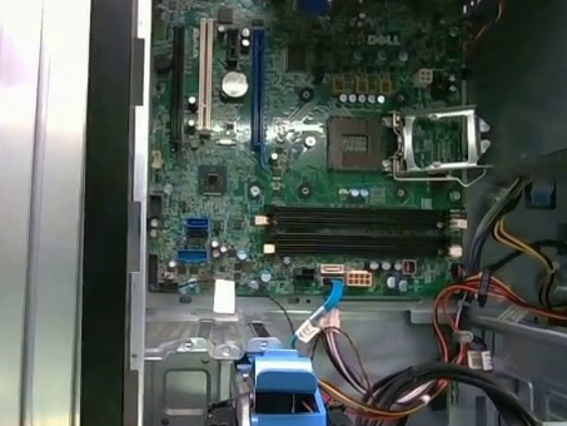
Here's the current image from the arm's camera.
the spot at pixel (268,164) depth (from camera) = 385 mm
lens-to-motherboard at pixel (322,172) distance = 391 mm
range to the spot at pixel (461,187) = 402 mm
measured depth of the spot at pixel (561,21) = 309 mm
